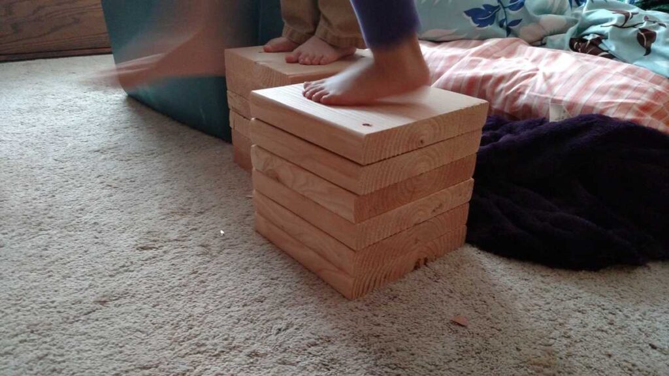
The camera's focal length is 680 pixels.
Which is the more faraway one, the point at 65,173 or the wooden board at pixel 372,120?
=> I think the point at 65,173.
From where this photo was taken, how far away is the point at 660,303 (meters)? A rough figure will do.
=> I'd say 0.91 m.
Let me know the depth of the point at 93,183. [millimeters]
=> Roughly 1168 mm from the viewpoint.
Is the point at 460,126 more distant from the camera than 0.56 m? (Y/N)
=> Y
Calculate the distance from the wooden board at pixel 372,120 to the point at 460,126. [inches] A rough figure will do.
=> It's about 5 in.
